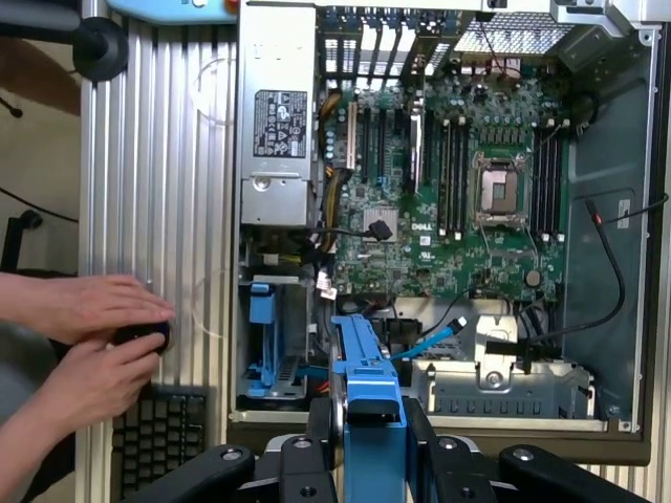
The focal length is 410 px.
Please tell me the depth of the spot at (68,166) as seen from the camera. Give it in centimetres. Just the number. 142.8
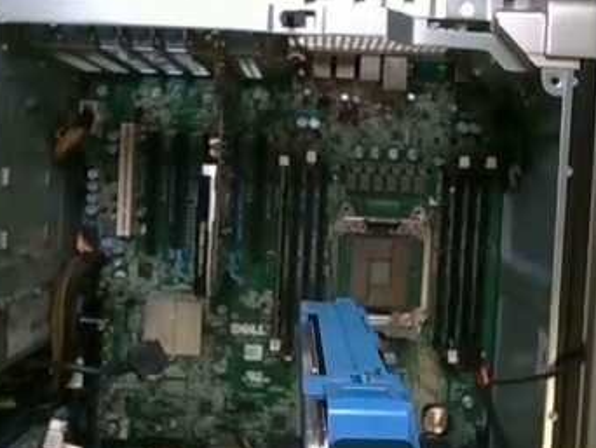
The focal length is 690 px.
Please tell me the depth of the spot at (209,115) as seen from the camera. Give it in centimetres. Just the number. 53.2
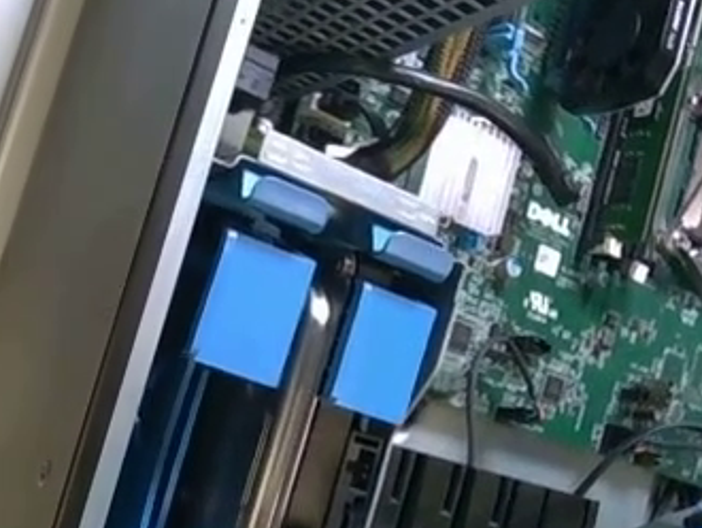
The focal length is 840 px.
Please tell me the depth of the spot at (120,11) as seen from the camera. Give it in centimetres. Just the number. 22.8
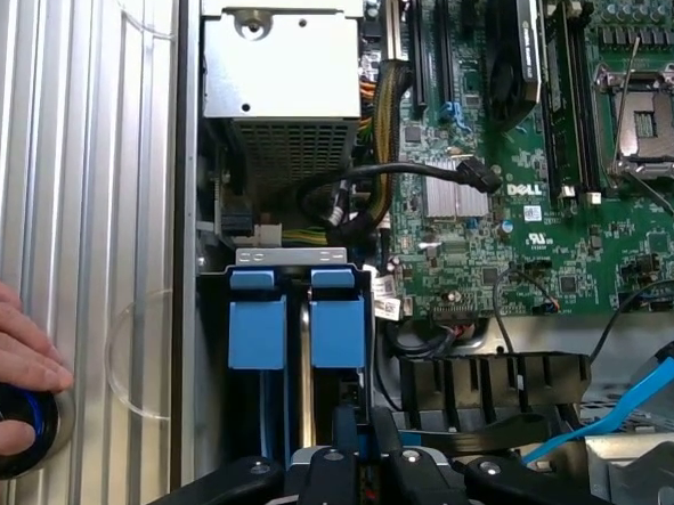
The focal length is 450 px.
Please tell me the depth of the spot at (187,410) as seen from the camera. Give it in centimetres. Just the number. 15.6
